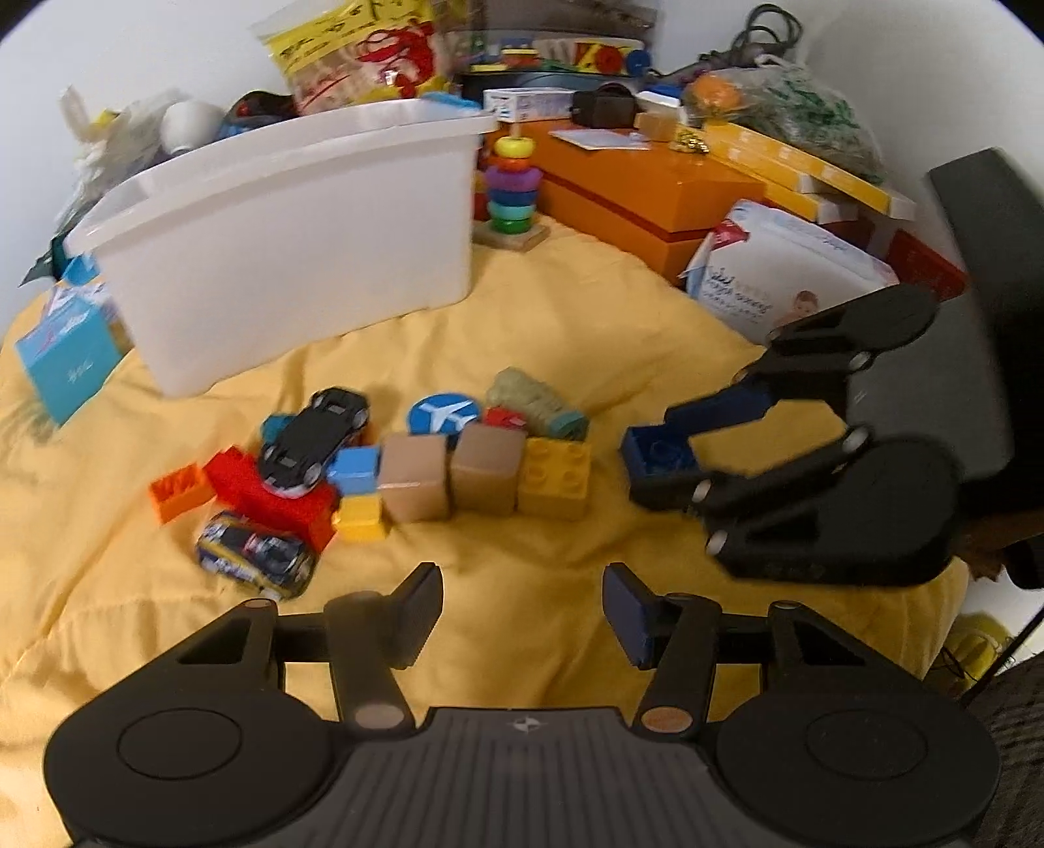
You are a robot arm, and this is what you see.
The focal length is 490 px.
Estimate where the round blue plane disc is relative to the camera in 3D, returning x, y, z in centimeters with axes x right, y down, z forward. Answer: (-4.0, -2.5, 24.5)
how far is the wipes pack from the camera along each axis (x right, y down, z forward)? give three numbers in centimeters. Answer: (17.4, -12.8, 27.6)
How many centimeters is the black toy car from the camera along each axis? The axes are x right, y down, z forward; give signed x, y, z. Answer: (-9.1, -0.9, 19.9)
